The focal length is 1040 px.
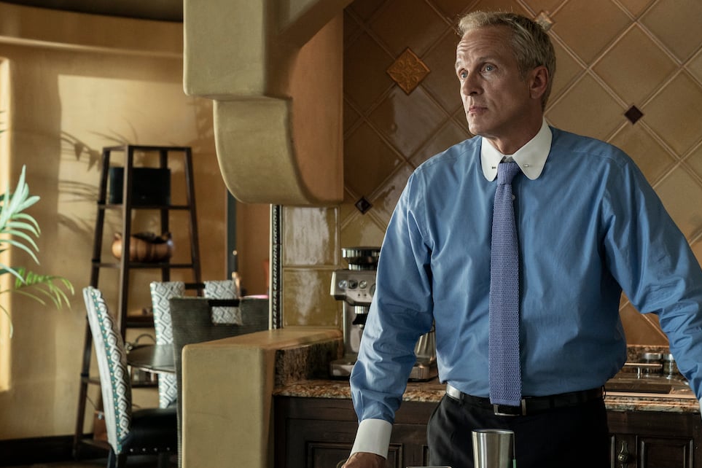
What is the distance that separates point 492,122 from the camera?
79.2 inches

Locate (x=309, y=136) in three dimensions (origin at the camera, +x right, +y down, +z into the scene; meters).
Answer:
(-0.12, -0.29, 3.11)

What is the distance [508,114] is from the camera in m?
2.01

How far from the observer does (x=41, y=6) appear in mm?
6292

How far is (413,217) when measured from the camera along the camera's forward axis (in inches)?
83.5

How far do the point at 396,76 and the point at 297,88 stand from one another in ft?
1.81

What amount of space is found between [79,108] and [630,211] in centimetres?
509

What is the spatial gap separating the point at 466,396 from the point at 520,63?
0.67 m

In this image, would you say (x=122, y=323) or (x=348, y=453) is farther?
(x=122, y=323)

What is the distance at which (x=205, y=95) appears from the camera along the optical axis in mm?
2868

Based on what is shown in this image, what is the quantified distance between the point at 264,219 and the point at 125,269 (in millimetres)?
1582

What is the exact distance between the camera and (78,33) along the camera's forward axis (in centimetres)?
637

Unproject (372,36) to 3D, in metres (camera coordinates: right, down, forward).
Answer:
(0.07, -0.65, 3.45)

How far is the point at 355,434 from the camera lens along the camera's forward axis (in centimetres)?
293

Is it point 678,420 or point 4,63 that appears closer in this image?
point 678,420

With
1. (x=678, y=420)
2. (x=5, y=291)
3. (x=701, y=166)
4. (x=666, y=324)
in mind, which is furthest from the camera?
(x=5, y=291)

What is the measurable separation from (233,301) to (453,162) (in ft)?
7.38

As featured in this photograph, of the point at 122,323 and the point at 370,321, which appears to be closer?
the point at 370,321

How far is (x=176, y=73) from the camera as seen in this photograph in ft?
22.1

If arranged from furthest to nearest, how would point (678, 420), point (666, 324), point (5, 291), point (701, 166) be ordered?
point (5, 291)
point (701, 166)
point (678, 420)
point (666, 324)

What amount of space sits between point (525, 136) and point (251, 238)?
5.67 metres

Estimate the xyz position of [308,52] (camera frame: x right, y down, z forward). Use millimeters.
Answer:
(-124, -534, 3073)

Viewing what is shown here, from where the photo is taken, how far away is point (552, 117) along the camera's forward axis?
326cm
